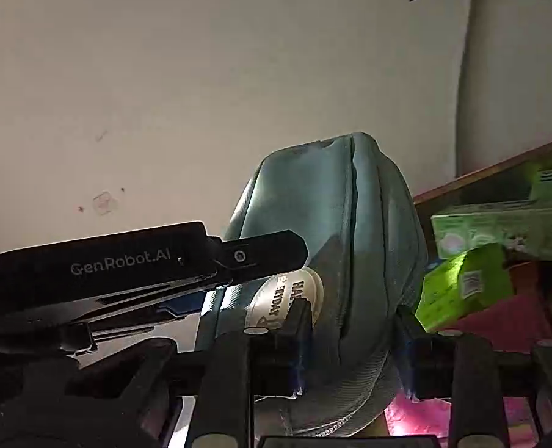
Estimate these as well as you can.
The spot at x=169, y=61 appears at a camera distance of 44.8cm.
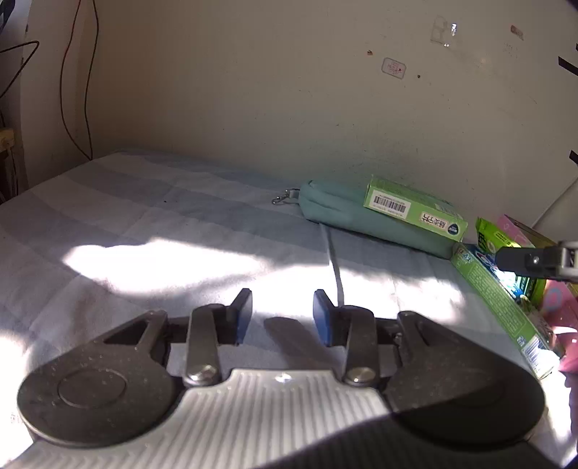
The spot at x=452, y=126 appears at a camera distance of 31.4cm.
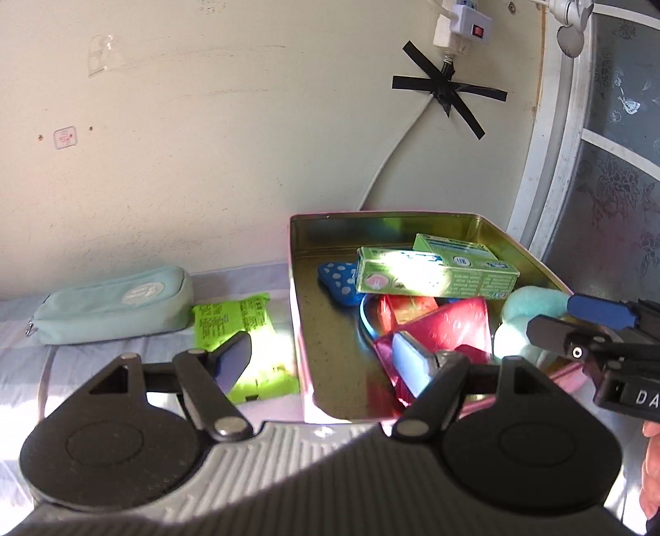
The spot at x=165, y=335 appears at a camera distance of 28.5cm.
